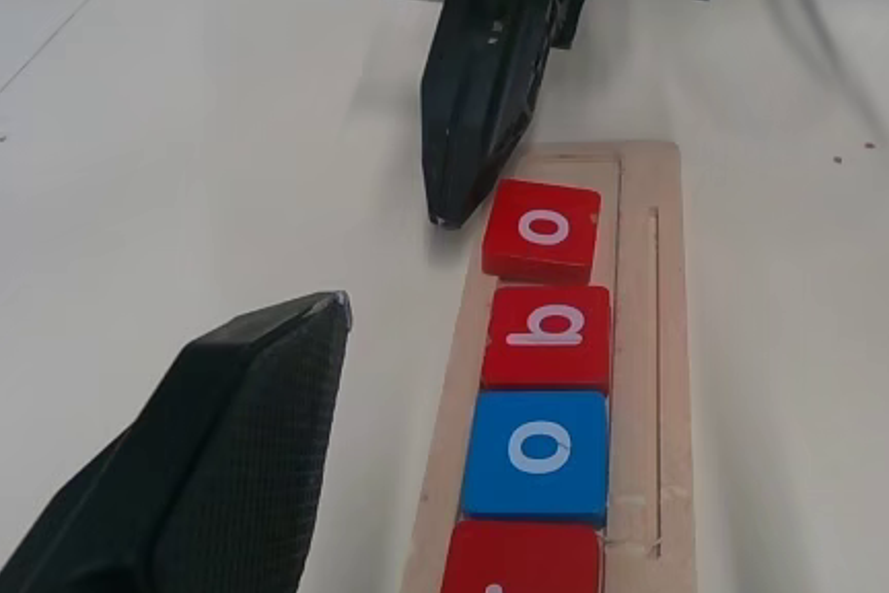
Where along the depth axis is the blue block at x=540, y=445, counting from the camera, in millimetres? 181
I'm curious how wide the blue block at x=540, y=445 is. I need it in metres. 0.031
